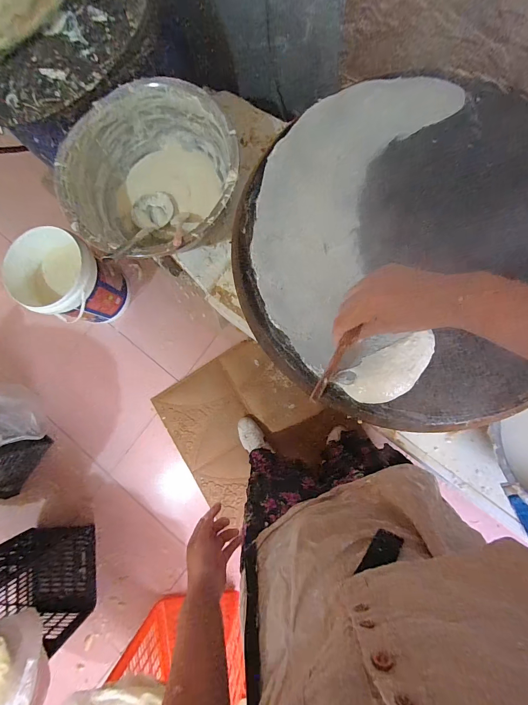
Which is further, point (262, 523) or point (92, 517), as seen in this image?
point (92, 517)

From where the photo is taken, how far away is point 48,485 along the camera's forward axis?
1.359 meters

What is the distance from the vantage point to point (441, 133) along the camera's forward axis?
466 mm

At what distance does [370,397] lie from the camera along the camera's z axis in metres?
0.431

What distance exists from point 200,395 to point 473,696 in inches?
48.71

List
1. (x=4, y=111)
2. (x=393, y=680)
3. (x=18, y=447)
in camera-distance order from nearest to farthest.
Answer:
1. (x=393, y=680)
2. (x=4, y=111)
3. (x=18, y=447)

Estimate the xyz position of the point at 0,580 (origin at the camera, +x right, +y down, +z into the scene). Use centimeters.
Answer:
(-96.2, 83.0, 114.4)

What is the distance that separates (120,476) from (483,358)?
4.574 ft

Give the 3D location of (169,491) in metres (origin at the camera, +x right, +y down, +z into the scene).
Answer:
(-0.423, 0.622, 1.408)

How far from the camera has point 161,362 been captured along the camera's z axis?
4.596ft

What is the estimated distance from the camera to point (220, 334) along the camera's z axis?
4.410 ft

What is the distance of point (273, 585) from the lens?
0.447 metres

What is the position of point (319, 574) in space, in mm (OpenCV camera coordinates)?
(68, 271, 384)

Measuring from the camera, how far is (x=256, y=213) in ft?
1.600

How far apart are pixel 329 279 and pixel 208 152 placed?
0.592 metres

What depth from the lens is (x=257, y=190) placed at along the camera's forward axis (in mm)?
500

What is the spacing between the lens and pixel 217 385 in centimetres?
133.7

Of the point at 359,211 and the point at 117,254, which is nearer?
the point at 359,211

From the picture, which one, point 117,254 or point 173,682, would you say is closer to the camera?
point 173,682

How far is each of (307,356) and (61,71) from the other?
77.8 cm

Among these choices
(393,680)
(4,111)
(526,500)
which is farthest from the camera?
(4,111)

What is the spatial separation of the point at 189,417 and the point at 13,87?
1.089 m

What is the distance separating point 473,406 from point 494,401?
0.029 meters
